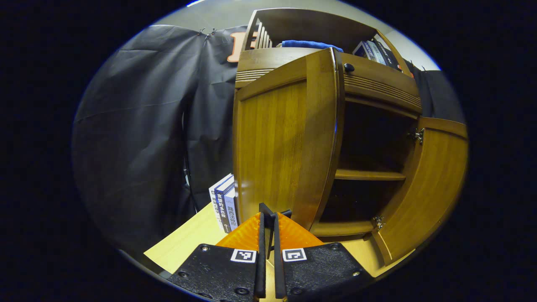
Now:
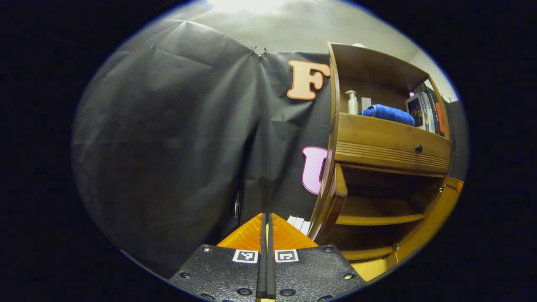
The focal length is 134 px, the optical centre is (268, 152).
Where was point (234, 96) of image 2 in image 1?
[174, 67]
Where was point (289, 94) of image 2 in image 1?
[229, 59]
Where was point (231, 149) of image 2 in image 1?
[168, 110]
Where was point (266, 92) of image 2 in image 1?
[208, 62]
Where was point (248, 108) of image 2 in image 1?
[187, 76]
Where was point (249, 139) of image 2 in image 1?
[187, 102]
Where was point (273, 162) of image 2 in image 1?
[213, 122]
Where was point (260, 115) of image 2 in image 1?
[199, 79]
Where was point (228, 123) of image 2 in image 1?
[166, 89]
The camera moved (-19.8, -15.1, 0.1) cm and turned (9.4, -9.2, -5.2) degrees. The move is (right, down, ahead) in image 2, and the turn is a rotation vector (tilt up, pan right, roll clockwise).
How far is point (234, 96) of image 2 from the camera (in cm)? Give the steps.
Same point in image 1: (174, 67)
Lens distortion: too large to triangulate
Estimated depth ~ 56.6 cm
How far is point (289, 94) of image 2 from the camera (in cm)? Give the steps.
Same point in image 1: (229, 59)
Lens distortion: too large to triangulate
Estimated depth ~ 70.2 cm
